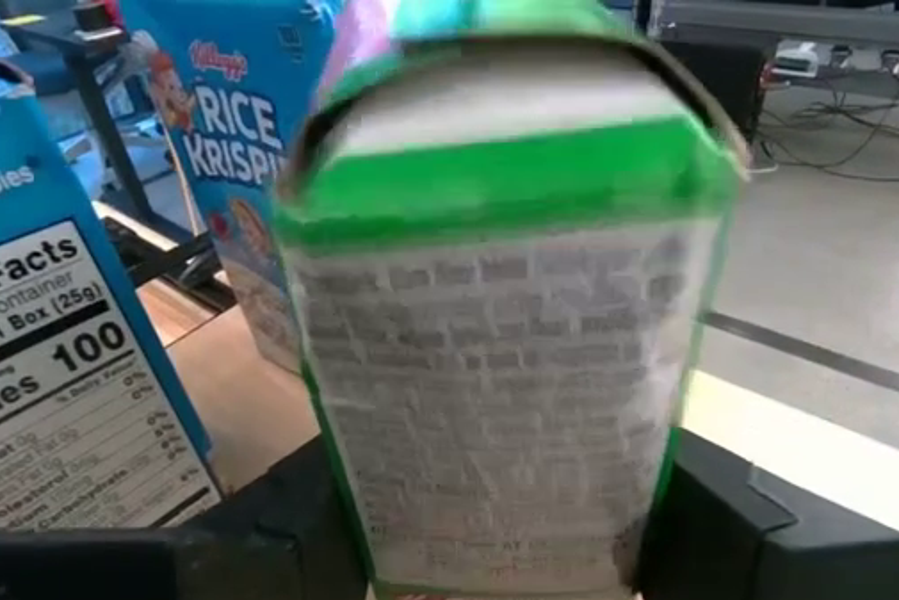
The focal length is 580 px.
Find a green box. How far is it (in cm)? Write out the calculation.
Position in the image: (485, 339)
Endpoints: (298, 320), (702, 320)
Apparent span = 702 - 298 = 404 px
Physical span: about 4.0 cm
Depth = focal length * physical span / apparent span = 580 * 4.0 / 404 = 5.7 cm
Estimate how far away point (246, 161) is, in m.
0.144
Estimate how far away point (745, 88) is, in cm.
228.1
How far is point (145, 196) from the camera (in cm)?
247.6
